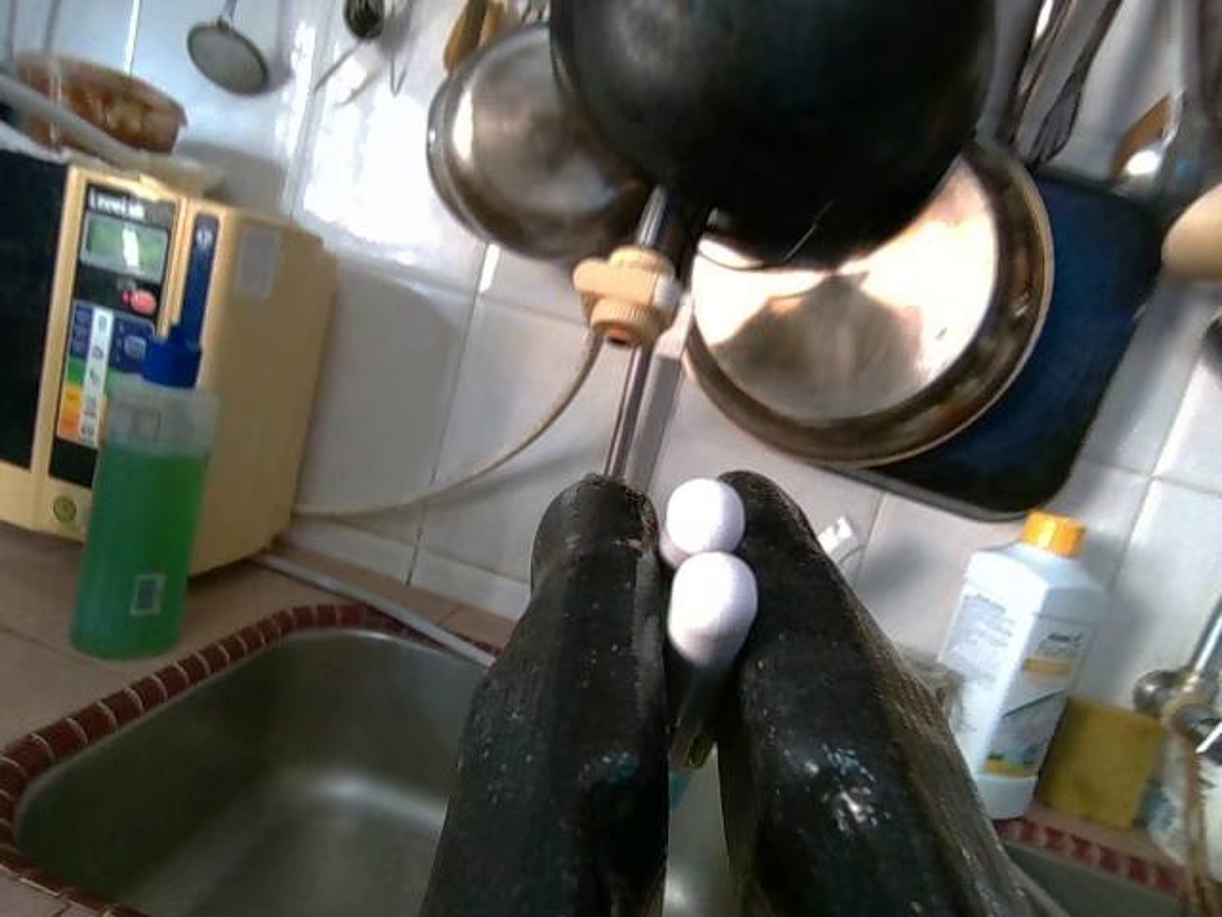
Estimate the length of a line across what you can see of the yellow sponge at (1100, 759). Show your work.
Physical size ≈ 9.0 cm
Edges: (1082, 817), (1117, 710)
Size in the image = √((1117 - 1082)² + (817 - 710)²) = 113 px
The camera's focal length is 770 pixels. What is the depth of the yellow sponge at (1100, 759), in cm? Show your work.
Depth = focal length · physical size / size in the image = 770 · 9.0 / 113 = 61.3 cm
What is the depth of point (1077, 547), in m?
0.552
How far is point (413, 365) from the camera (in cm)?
69.4
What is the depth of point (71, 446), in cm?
55.5
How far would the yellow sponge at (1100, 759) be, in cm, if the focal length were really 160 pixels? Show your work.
Depth = focal length · physical size / size in the image = 160 · 9.0 / 113 = 12.7 cm
